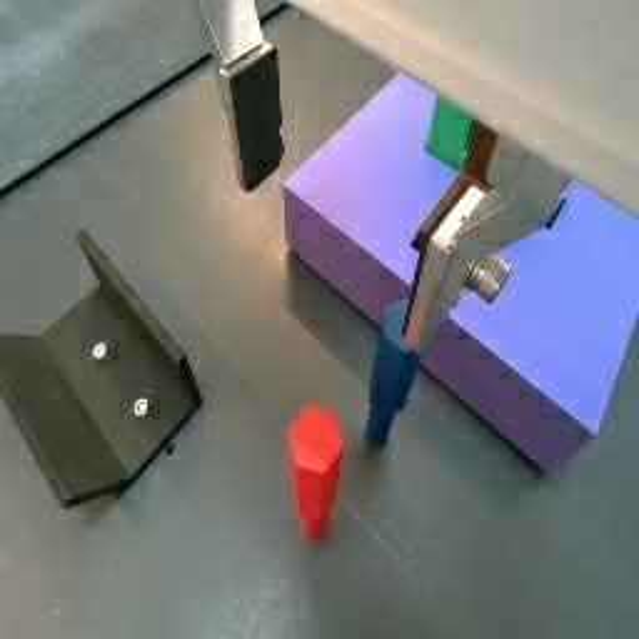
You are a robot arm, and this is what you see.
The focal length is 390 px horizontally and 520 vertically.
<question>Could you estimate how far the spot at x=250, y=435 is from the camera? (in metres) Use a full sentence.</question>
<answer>The distance from the camera to the spot at x=250, y=435 is 0.261 m.</answer>
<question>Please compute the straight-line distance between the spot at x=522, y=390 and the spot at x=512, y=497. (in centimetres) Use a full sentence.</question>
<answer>The distance from the spot at x=522, y=390 to the spot at x=512, y=497 is 5.7 cm.</answer>
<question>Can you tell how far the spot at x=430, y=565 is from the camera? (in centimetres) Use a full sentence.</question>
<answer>The range from the camera to the spot at x=430, y=565 is 22.6 cm.</answer>
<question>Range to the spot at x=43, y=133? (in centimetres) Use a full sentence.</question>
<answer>The camera sees the spot at x=43, y=133 at a depth of 37.7 cm.</answer>
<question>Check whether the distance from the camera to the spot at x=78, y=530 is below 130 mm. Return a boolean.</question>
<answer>false</answer>
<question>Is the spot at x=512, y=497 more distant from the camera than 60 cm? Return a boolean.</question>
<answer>false</answer>
